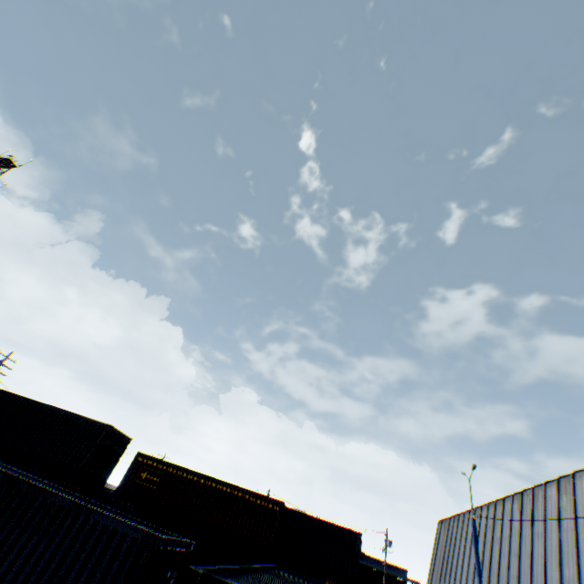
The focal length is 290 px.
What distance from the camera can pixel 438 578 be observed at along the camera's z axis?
30062mm

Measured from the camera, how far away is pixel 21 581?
270 inches

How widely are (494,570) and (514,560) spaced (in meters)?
2.98

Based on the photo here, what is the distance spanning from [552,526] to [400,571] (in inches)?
1935

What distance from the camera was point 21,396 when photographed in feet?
61.2

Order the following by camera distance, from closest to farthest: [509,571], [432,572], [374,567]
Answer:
1. [509,571]
2. [432,572]
3. [374,567]

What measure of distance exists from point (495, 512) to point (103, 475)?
29163 millimetres

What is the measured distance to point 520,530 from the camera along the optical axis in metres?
19.7

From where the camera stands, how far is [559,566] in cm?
1541

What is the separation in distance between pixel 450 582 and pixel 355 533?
50.2 ft

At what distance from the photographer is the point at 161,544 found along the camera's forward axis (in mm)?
7145

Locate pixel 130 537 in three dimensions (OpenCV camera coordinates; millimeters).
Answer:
(-4010, 6122, 7270)

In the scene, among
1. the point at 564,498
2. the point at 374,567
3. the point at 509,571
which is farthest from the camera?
the point at 374,567

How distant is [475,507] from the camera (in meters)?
27.4

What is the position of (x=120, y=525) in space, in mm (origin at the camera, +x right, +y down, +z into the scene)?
(-4362, 5945, 7445)

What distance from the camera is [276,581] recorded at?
26.9 feet

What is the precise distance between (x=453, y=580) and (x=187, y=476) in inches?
1021

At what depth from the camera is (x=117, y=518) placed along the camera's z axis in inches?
297

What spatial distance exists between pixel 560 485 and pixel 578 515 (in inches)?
88.3

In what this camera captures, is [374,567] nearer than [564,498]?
No

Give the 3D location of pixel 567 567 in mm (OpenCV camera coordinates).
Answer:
(14111, 14111, 14977)

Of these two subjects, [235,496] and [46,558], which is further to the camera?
[235,496]

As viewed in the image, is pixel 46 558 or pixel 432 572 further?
pixel 432 572
